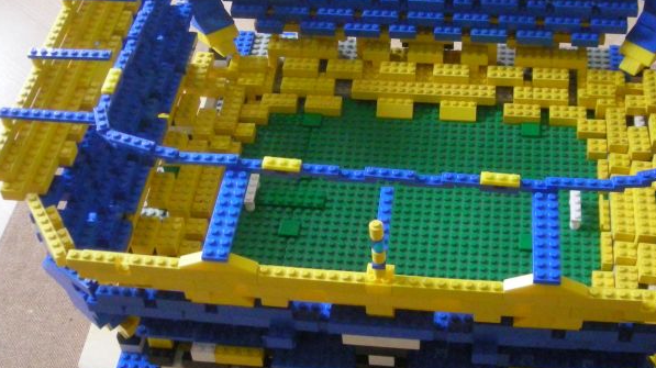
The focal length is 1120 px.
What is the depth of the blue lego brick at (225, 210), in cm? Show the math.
Endpoints: (238, 170), (212, 261)
Actual span ≈ 5.8 cm
Apparent span = sqrt((238 - 212)^2 + (261 - 170)^2) = 95 px
Depth = focal length * actual span / apparent span = 1120 * 5.8 / 95 = 68.4 cm
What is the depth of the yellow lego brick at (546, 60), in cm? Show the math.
Endpoints: (514, 57), (587, 59)
Actual span ≈ 6.4 cm
Apparent span = sqrt((587 - 514)^2 + (59 - 57)^2) = 73 px
Depth = focal length * actual span / apparent span = 1120 * 6.4 / 73 = 98.2 cm
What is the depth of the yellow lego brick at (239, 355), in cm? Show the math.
Endpoints: (215, 354), (264, 358)
Actual span ≈ 3.3 cm
Apparent span = sqrt((264 - 215)^2 + (358 - 354)^2) = 49 px
Depth = focal length * actual span / apparent span = 1120 * 3.3 / 49 = 75.4 cm
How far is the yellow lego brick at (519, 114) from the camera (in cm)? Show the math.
Endpoints: (502, 113), (541, 113)
Actual span ≈ 3.4 cm
Apparent span = 541 - 502 = 39 px
Depth = focal length * actual span / apparent span = 1120 * 3.4 / 39 = 97.6 cm
